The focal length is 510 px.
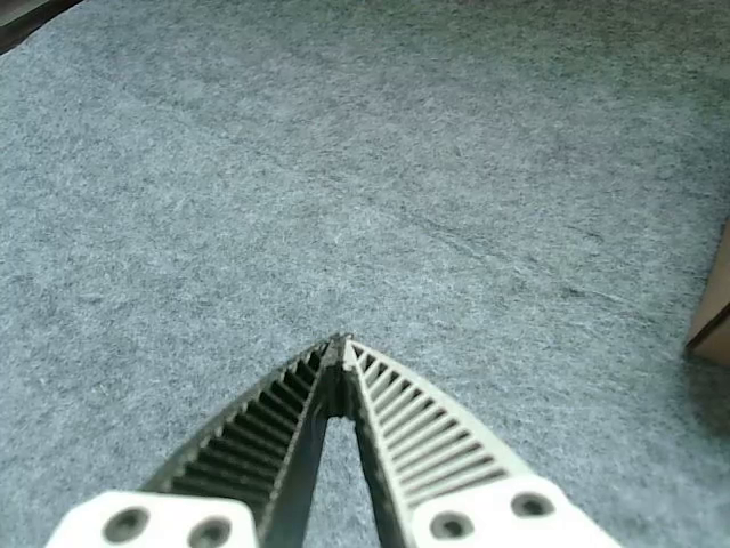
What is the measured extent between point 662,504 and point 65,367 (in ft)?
0.798

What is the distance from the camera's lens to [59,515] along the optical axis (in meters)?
0.193

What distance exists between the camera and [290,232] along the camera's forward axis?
0.853ft

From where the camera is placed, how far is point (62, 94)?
0.341 metres

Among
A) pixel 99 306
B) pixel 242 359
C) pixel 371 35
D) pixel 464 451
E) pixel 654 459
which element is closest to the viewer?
pixel 464 451

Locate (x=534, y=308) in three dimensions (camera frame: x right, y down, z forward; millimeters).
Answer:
(74, 15, 224)

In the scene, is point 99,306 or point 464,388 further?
point 99,306

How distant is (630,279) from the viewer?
0.749 ft

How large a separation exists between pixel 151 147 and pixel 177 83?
59 millimetres

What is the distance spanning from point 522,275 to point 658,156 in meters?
0.106

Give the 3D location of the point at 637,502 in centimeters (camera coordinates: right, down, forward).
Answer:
(9.5, 8.0, 17.9)

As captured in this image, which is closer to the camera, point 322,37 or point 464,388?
point 464,388

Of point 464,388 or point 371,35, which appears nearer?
point 464,388

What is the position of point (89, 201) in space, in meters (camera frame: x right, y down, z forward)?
(-0.151, -0.040, 0.284)

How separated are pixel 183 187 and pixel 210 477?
22.6cm

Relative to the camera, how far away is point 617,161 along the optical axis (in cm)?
26.7

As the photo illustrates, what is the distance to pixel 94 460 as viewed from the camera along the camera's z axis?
0.670 feet

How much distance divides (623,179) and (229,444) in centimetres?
24.1

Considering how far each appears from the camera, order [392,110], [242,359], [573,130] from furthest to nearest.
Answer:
[392,110] > [573,130] > [242,359]

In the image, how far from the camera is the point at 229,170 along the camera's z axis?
288 mm

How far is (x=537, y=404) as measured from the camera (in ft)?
0.660

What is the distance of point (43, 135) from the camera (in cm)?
31.9

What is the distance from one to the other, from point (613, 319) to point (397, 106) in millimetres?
170
